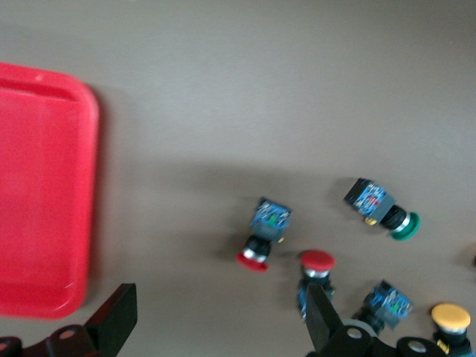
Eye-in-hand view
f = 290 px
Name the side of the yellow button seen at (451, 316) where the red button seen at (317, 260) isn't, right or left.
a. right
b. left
a
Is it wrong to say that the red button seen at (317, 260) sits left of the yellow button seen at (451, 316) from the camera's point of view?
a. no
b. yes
a
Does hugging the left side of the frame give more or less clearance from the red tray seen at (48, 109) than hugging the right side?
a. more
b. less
b
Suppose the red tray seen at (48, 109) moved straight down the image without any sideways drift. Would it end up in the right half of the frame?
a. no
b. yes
a
